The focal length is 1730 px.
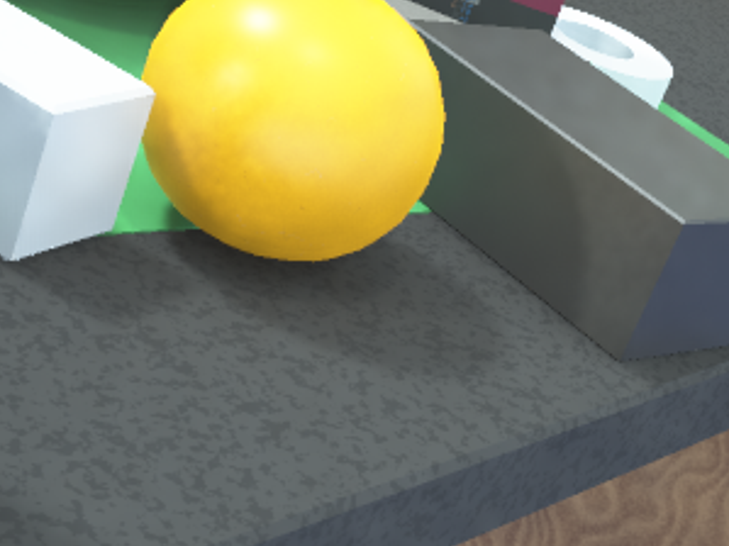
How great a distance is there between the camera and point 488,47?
501 millimetres

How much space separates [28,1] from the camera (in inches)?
20.81

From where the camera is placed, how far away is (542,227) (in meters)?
0.463

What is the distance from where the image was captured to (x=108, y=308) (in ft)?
1.261

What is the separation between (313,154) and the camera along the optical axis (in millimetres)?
392
